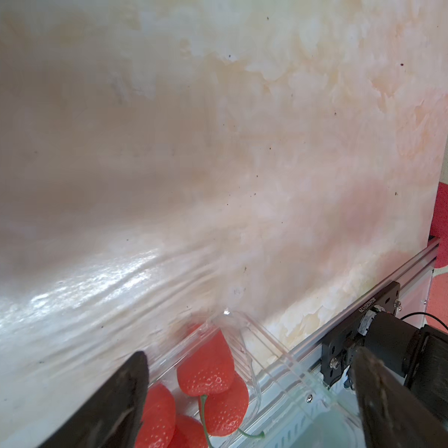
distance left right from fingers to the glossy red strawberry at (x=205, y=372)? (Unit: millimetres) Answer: Left: 28 mm
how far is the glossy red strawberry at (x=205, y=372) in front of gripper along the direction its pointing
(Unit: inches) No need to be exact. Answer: 2 in
